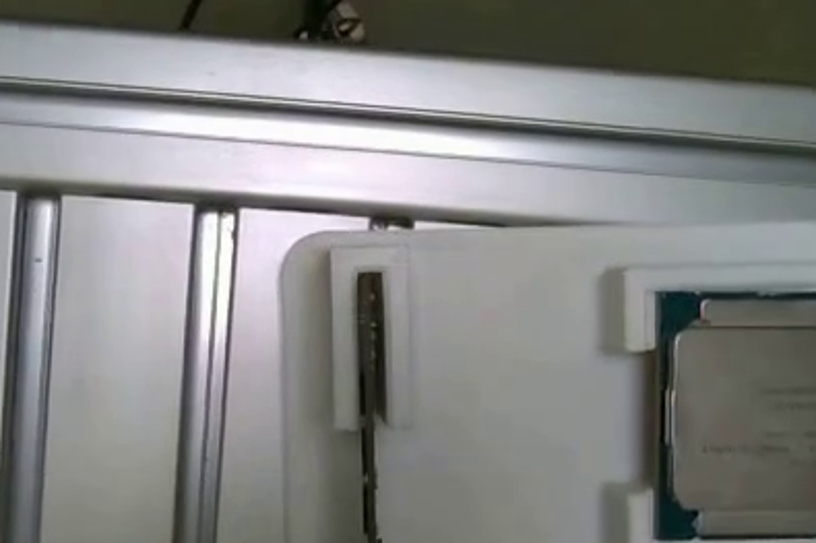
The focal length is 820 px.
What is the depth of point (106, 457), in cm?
18.3
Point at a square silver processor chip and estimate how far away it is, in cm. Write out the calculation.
Position in the image: (767, 401)
Edge pixels: (769, 327), (769, 533)
Apparent size = 533 - 327 = 206 px
True size ≈ 4.3 cm
Distance from the camera = focal length × true size / apparent size = 820 × 4.3 / 206 = 17.1 cm
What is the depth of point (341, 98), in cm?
18.2
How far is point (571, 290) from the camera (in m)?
0.177
